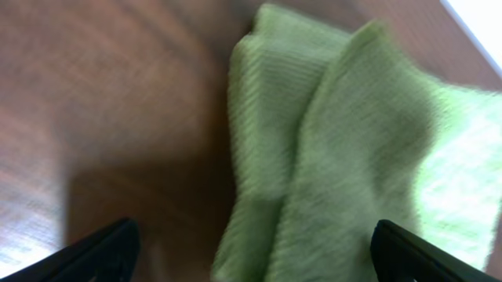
**Question:** How far in front of the tool tip does the cloth at column 366, row 141 sit along the tool axis, ignoring sideways offset?
**Answer:** Around 2.9 cm.

**Question:** Say the move that gets the fingers lined up with the cloth at column 366, row 141.
**Answer:** Right: 5.0 cm; up: 2.3 cm.

